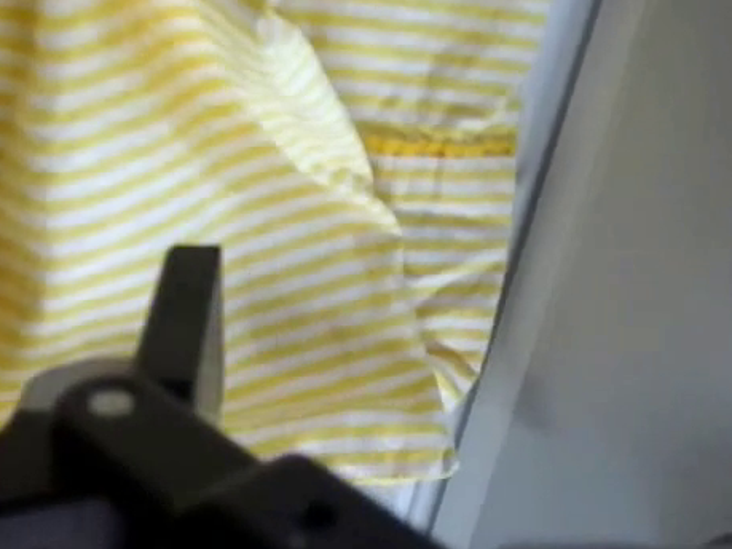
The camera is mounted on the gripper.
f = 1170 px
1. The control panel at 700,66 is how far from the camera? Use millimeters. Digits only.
373
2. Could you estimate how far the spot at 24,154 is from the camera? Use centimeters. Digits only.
33.0
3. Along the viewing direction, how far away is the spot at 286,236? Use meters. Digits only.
0.377
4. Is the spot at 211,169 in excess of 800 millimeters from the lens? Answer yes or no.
No.
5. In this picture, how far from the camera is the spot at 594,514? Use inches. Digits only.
16.1
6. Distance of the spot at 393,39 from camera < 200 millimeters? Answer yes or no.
No.
